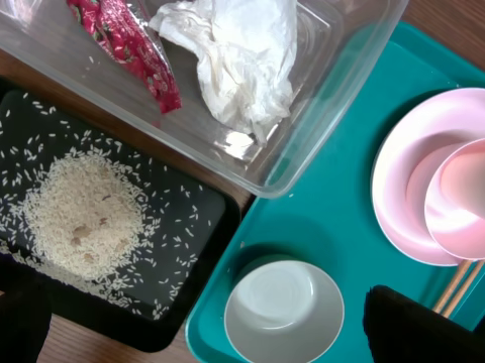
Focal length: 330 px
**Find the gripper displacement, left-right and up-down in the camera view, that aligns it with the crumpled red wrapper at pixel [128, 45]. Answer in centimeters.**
7.1 left, 5.4 up

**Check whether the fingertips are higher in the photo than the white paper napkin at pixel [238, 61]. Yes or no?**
No.

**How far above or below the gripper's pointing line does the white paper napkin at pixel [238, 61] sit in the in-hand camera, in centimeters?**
4.1 up

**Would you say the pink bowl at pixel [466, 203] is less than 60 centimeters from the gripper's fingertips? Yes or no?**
Yes.

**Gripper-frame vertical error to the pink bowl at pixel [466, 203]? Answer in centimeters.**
8.5 down

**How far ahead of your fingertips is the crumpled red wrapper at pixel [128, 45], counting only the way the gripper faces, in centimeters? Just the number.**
24.1

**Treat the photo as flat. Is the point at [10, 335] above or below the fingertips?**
Below.

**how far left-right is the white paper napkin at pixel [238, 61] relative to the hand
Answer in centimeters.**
2.7 right

